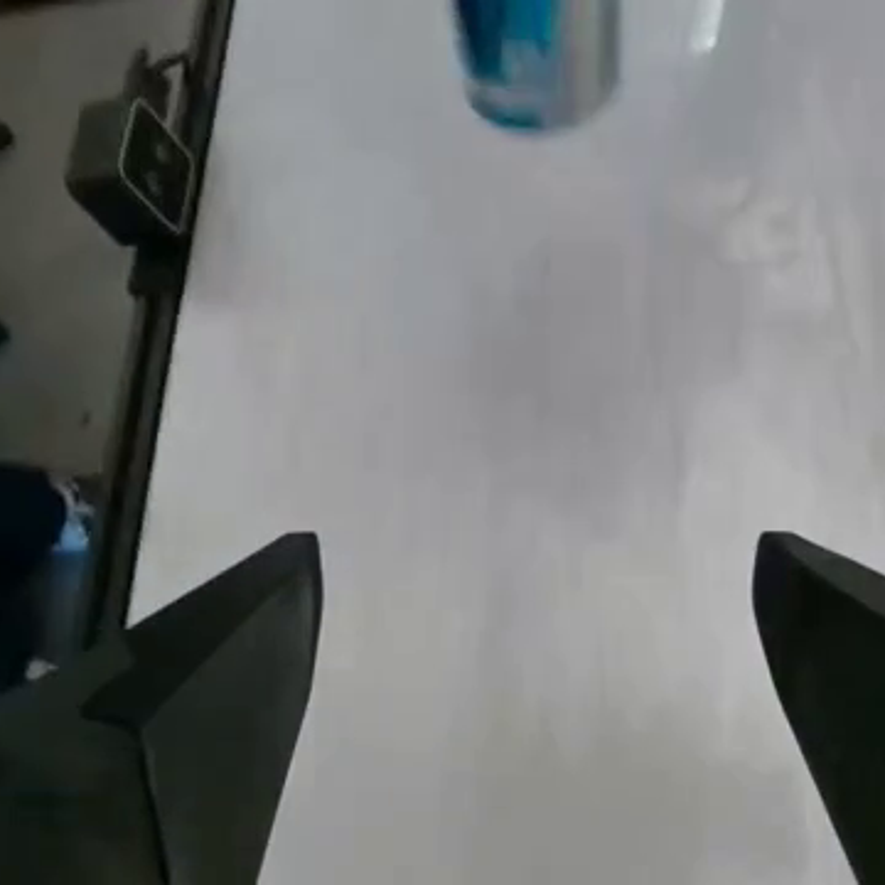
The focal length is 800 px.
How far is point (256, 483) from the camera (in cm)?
31.7
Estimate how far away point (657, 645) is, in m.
0.266
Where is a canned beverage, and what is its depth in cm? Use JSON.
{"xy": [539, 45], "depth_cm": 24.3}
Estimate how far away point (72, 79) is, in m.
1.630
